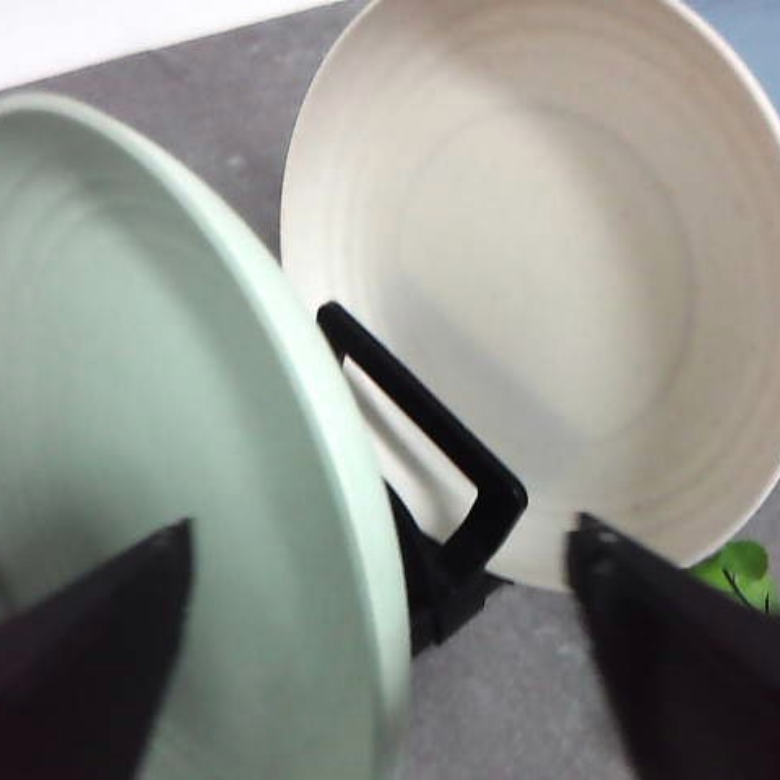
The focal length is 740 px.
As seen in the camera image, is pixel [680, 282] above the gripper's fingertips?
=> Yes.
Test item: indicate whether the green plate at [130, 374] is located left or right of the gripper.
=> Left.
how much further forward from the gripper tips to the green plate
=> 6.9 cm ahead.
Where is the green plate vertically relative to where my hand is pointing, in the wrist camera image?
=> The green plate is 0.8 cm up.
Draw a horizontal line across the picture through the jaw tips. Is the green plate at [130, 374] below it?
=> No.
